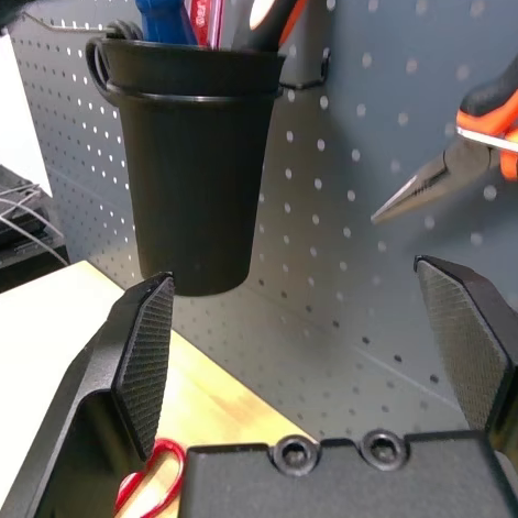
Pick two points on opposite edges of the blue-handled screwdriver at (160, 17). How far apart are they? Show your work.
Real span ≈ 2.1 cm
Edges: (142, 22), (187, 12)
Span in pixels = √((187 − 142)² + (22 − 12)²) = 46 px
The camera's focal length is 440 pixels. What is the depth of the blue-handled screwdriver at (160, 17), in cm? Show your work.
Distance from the camera = focal length × real span / span in pixels = 440 × 2.1 / 46 = 20.1 cm
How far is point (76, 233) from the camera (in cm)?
61.7
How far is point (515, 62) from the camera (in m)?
0.156
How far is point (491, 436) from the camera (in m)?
0.085
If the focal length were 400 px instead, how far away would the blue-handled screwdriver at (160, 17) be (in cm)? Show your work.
Distance from the camera = focal length × real span / span in pixels = 400 × 2.1 / 46 = 18.3 cm
